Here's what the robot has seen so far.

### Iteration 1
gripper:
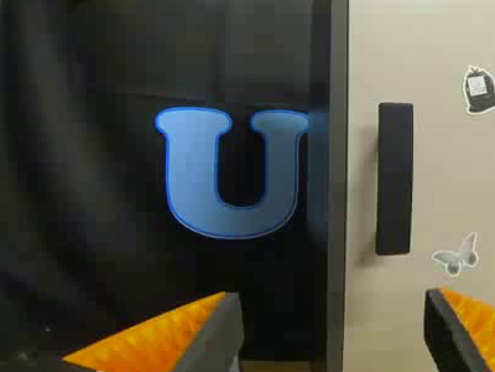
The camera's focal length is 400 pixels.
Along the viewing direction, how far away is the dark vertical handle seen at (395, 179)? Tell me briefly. It's roughly 30.9 cm from the lens.
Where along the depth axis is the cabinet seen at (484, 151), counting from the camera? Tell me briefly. Approximately 32.5 cm.
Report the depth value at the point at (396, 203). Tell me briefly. That's 31.2 cm.

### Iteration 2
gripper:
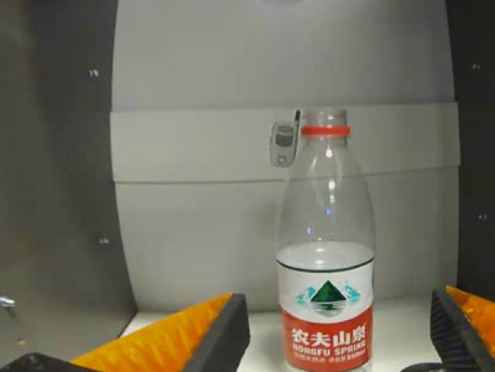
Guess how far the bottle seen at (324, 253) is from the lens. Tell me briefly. I'd estimate 23.4 cm.

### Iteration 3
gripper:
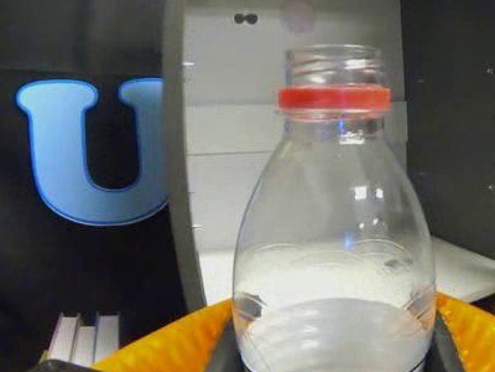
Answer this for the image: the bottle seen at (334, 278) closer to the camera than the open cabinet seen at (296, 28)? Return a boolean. true
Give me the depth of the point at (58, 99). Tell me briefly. Depth: 67.0 cm.
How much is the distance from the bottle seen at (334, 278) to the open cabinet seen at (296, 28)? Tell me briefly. roughly 55.7 cm

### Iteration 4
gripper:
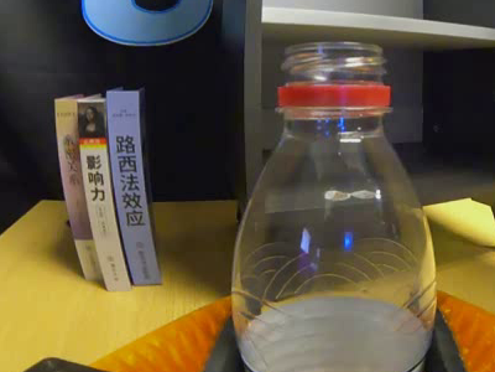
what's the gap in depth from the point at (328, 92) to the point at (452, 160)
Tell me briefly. 43.4 cm, approximately.
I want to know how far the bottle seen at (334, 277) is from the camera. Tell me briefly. It's 9.6 cm away.
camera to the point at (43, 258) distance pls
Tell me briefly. Depth: 54.1 cm.
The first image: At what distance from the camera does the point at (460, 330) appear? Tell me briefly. About 11.3 cm from the camera.
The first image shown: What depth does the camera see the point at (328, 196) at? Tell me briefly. About 35.3 cm from the camera.
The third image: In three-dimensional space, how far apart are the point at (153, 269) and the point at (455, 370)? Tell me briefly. Straight line: 73.6 cm.
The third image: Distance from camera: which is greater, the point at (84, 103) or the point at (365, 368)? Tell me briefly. The farther one is the point at (84, 103).
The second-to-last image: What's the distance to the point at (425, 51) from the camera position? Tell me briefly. Roughly 53.5 cm from the viewpoint.
